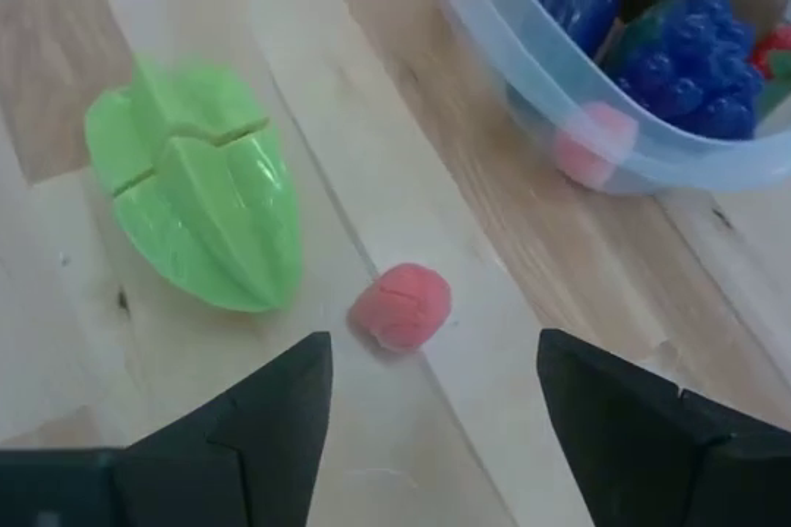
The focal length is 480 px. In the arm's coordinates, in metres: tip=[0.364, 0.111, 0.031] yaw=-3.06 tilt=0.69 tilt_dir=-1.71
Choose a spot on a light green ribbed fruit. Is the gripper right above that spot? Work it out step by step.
Light green ribbed fruit: pixel (199, 185)
Going straight down, the gripper lands at: (396, 368)
Error right in the image ~ -0.060 m
Error up in the image ~ 0.042 m
Image right, in the arm's axes = (cos(yaw), sin(yaw)) = (cos(-3.06), sin(-3.06)) = (-0.997, -0.082)
Image up, in the arm's axes = (-sin(yaw), cos(yaw)) = (0.082, -0.997)
Move = error right * image right + error up * image up = -0.060 * (-0.997, -0.082) + 0.042 * (0.082, -0.997) = (0.063, -0.037) m
Goal = tip + move = (0.364, 0.111) + (0.063, -0.037) = (0.427, 0.074) m
Distance to move = sqrt(0.063**2 + (-0.037)**2) = 0.073 m
Lined up (within 0.02 m)? 0.073 >= 0.02, so no
